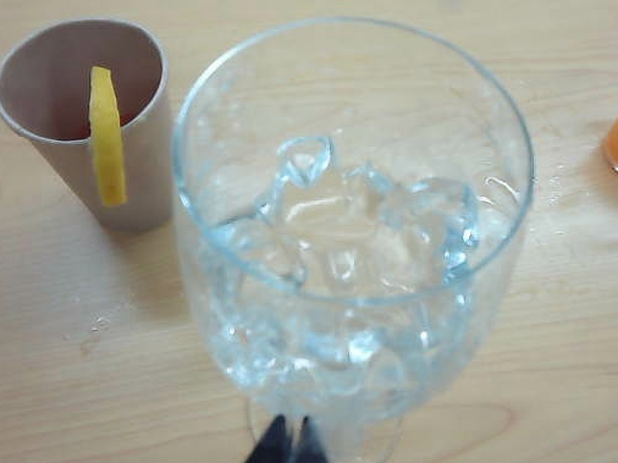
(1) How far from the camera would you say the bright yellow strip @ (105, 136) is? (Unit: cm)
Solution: approximately 20.4 centimeters
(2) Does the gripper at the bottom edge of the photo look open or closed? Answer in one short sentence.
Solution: The gripper looks closed or nearly closed, with its dark tips close together.
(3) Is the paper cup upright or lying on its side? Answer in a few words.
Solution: Upright
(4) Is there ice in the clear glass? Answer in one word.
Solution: Yes
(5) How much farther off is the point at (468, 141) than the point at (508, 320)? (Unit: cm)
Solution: approximately 5.9 centimeters
